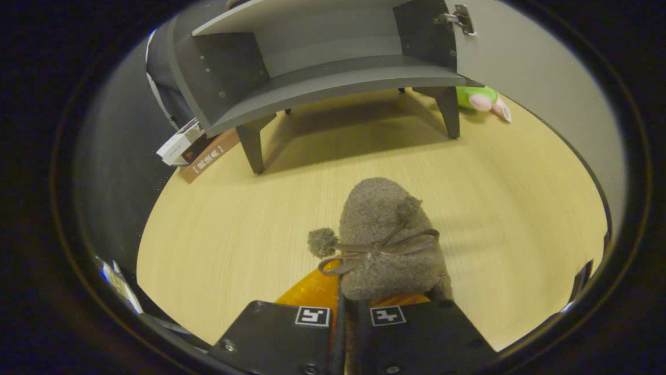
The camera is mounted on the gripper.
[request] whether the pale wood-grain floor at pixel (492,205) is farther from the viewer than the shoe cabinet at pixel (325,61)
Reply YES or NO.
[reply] NO
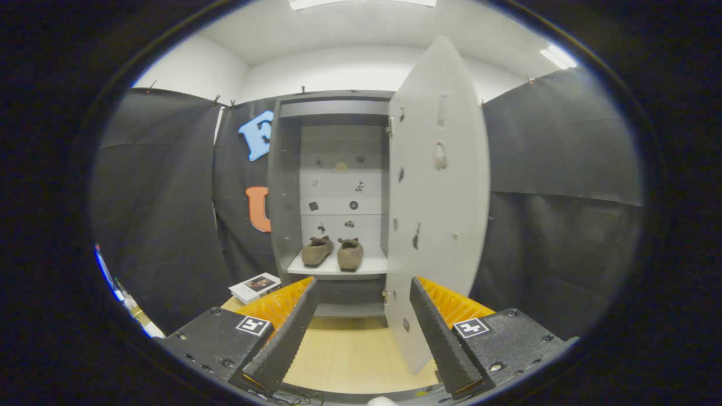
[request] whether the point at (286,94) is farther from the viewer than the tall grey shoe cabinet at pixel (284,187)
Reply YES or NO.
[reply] YES
